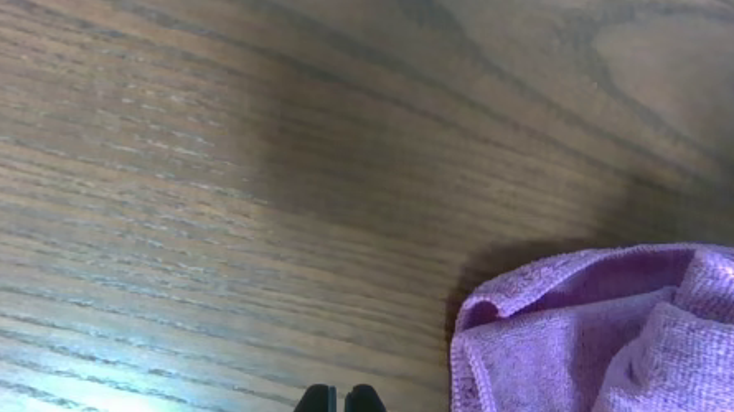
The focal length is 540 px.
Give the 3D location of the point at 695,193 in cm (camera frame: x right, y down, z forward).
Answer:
(15.8, -0.6, 26.6)

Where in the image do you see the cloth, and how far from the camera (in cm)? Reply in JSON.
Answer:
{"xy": [630, 369], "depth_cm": 18.5}

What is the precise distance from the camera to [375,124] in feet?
0.743

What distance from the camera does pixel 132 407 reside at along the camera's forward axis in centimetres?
19.8

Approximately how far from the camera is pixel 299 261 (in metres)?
0.216

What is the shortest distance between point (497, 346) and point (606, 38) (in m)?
0.152

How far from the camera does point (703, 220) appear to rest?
26.6 cm

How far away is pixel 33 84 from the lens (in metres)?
0.194

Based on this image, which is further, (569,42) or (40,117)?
(569,42)

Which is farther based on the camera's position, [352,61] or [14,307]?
[352,61]

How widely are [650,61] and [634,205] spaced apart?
6.9 cm

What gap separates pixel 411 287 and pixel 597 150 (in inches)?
4.29

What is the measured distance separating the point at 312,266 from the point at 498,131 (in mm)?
101

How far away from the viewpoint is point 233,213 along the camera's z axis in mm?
210

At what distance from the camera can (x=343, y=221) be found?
0.222 metres

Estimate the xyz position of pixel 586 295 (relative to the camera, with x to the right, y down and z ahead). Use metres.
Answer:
(0.092, 0.038, 0.230)

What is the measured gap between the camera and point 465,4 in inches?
9.41

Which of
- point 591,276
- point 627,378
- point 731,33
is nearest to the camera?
point 627,378
